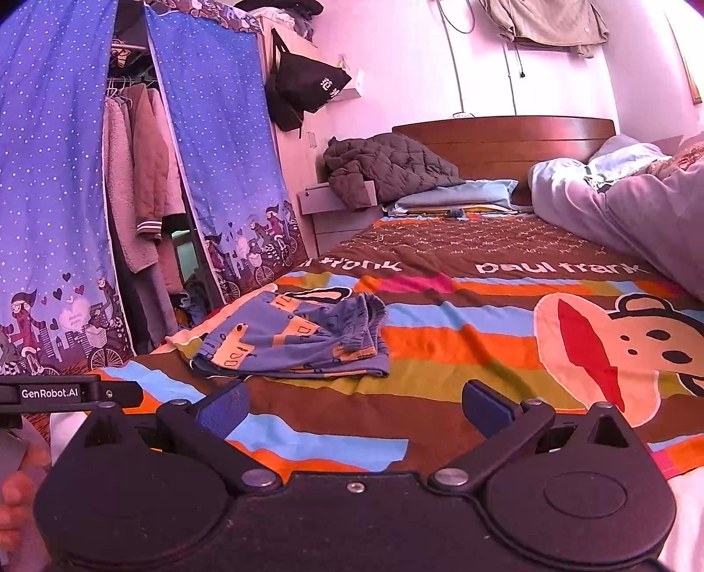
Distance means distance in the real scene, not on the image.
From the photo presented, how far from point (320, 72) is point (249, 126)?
1.621 ft

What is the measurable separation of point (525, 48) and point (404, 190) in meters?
1.37

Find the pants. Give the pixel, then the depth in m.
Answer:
(295, 341), 0.391 m

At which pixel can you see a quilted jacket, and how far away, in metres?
(387, 167), 1.580 metres

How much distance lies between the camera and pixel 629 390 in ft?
0.75

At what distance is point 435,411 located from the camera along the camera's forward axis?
0.867 ft

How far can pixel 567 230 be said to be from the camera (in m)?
0.92

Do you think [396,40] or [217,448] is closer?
[217,448]

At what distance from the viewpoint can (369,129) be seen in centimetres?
202.4

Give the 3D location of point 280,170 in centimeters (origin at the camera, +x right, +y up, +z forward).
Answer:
(-36.0, 63.3, 145.4)

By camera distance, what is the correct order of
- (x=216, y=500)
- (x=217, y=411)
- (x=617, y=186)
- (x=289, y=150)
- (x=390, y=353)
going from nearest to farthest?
(x=216, y=500), (x=217, y=411), (x=390, y=353), (x=617, y=186), (x=289, y=150)

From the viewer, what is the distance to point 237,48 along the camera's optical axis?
110.2cm

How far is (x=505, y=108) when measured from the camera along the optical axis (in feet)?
5.50

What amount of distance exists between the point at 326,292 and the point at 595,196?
0.88 m

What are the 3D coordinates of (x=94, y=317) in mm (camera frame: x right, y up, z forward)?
(-672, -38, 648)

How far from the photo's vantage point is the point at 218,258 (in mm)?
1092

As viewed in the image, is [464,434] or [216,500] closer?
[216,500]

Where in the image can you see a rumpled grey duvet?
[637, 216]

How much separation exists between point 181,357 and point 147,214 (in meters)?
0.64

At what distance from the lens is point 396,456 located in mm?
220
